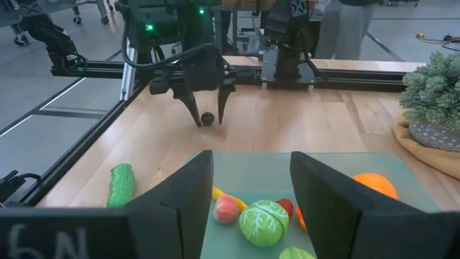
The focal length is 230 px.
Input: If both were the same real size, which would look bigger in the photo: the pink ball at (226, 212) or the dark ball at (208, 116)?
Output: The pink ball
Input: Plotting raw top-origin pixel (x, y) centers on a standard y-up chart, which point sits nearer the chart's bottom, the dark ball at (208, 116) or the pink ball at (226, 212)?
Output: The dark ball
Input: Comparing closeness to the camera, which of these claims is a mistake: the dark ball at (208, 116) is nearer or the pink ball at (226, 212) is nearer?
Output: The dark ball is nearer
